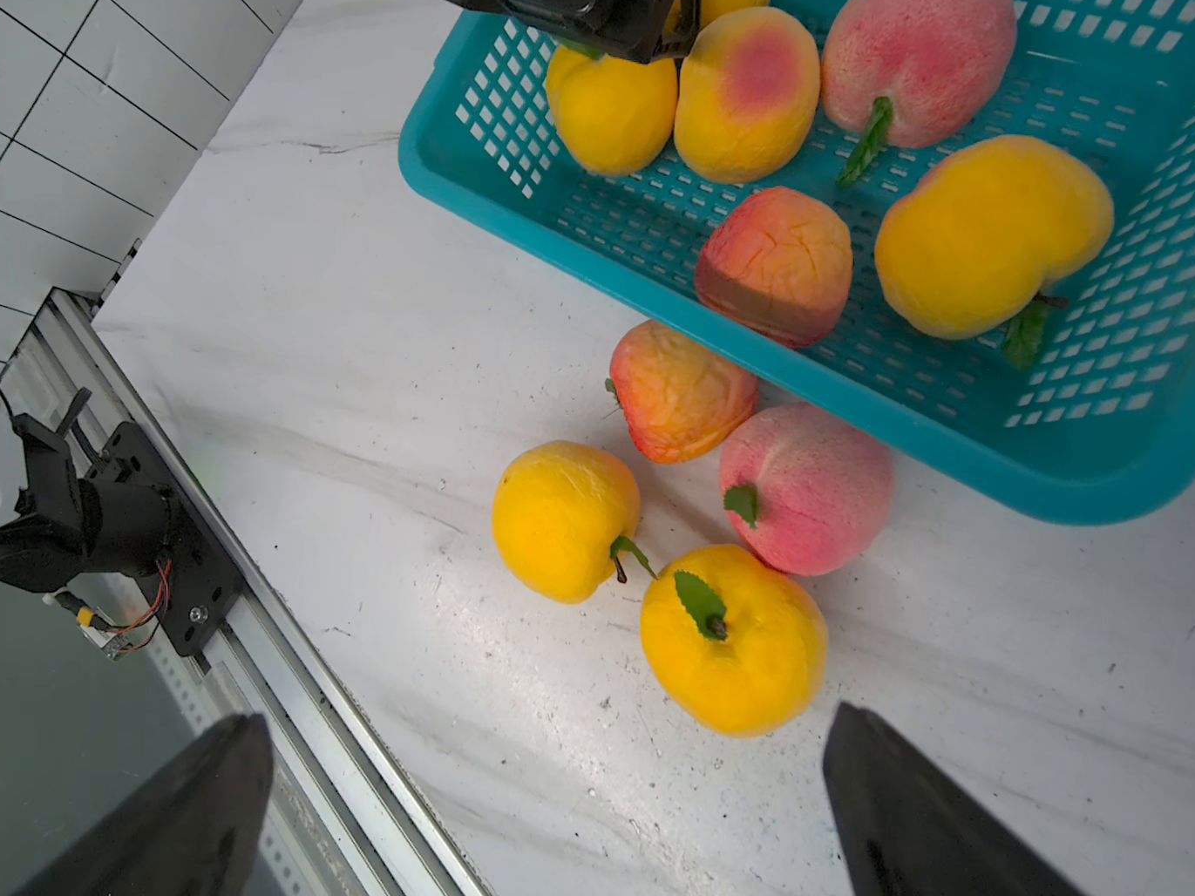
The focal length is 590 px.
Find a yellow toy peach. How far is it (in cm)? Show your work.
Position in the image: (776, 264)
Edge pixels: (715, 231), (847, 294)
Apparent span = √((847 - 715)² + (294 - 231)²) = 146 px
Real span ≈ 6.8 cm
Distance = focal length · real span / apparent span = 590 · 6.8 / 146 = 27.5 cm
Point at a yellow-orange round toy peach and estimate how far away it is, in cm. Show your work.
Position in the image: (752, 64)
Edge pixels: (679, 88), (817, 102)
Apparent span = √((817 - 679)² + (102 - 88)²) = 139 px
Real span ≈ 7.0 cm
Distance = focal length · real span / apparent span = 590 · 7.0 / 139 = 29.7 cm
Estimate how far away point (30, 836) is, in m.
0.45
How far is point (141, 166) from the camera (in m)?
0.61
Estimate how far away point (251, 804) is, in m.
0.09
